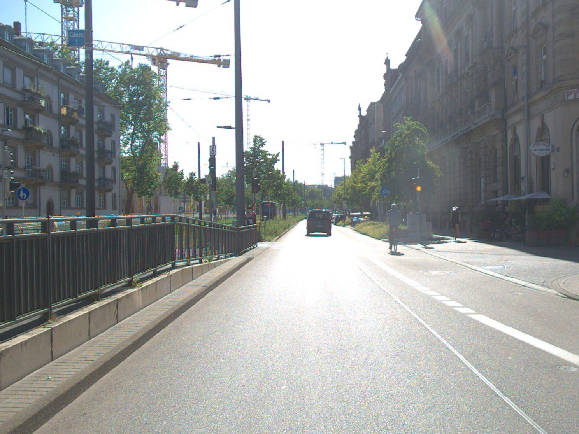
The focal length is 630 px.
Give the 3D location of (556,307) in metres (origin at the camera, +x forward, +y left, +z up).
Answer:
(10.05, -4.38, -1.41)

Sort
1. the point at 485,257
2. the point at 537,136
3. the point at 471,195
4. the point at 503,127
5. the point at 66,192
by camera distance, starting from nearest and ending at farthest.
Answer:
1. the point at 485,257
2. the point at 537,136
3. the point at 503,127
4. the point at 471,195
5. the point at 66,192

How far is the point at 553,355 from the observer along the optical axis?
6726mm

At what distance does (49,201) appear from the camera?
61.5 meters

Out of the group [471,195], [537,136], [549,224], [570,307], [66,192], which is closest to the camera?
[570,307]

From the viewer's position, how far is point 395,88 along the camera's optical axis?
78281 mm

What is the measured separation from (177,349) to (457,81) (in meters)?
41.7

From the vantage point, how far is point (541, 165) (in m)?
28.5

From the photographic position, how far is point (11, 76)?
54652 mm

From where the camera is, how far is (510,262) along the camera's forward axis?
58.6 ft

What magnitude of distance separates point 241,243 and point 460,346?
15.5m

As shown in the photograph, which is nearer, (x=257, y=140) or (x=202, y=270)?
(x=202, y=270)

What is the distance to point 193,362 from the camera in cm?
651

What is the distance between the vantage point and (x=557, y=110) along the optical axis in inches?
1017

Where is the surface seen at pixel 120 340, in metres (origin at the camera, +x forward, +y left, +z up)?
(6.89, 1.81, -1.27)

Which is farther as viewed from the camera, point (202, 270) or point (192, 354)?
point (202, 270)

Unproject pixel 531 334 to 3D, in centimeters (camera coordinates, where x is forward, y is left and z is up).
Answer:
(785, -309, -143)

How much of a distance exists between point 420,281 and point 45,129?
54402mm

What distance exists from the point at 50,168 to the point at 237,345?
2334 inches

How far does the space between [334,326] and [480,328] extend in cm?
197

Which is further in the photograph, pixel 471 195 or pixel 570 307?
pixel 471 195

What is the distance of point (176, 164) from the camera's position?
61341 millimetres

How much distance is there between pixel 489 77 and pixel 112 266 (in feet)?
109
